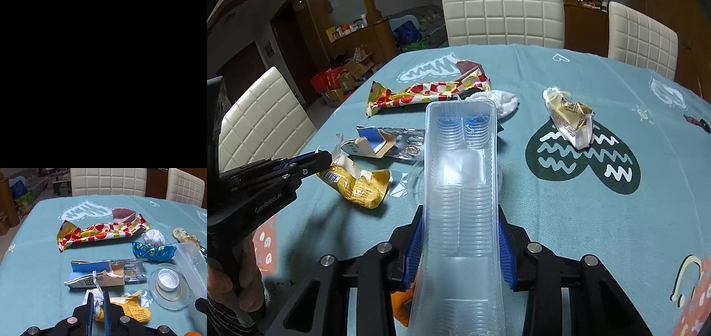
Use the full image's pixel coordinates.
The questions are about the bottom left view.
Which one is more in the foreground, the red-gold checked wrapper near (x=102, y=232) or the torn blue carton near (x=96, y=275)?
The torn blue carton, I think.

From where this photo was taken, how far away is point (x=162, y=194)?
182.7 cm, roughly.

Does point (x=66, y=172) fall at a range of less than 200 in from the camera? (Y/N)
Y.

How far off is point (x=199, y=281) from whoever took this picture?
I'd say 13.0 cm.

